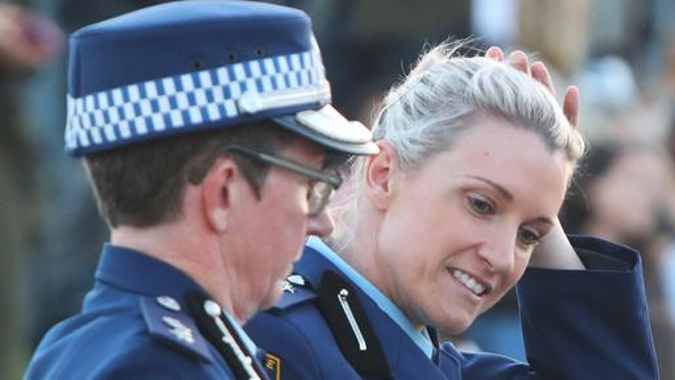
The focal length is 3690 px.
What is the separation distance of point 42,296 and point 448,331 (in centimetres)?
1006

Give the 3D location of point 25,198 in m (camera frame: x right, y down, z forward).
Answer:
(-1.17, 0.03, 13.79)

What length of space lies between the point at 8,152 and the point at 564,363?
6.37m

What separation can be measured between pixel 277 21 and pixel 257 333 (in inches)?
33.5

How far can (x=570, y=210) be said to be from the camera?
44.7ft

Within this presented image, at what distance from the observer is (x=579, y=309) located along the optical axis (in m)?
7.40

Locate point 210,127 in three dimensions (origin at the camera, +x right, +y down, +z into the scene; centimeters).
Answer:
(-19, -9, 549)

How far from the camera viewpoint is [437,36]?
54.4ft

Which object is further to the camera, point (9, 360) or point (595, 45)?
point (595, 45)

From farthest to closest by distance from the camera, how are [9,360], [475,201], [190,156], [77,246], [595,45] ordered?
[595,45] → [77,246] → [9,360] → [475,201] → [190,156]

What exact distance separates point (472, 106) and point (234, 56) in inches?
50.1

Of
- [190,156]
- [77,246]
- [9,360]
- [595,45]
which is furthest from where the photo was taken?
[595,45]

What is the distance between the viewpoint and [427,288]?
22.0 ft

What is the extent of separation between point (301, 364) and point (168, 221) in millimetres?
846

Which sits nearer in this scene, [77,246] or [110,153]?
[110,153]

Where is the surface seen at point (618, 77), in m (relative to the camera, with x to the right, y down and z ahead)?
(1.62, -0.65, 21.28)

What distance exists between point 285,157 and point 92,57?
0.33 metres

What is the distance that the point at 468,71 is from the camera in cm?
696

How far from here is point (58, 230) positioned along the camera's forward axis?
16771 millimetres

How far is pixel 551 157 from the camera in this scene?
6799 millimetres

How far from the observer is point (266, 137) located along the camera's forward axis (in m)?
5.60

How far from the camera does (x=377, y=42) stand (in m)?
17.5

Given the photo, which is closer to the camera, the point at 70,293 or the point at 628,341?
the point at 628,341
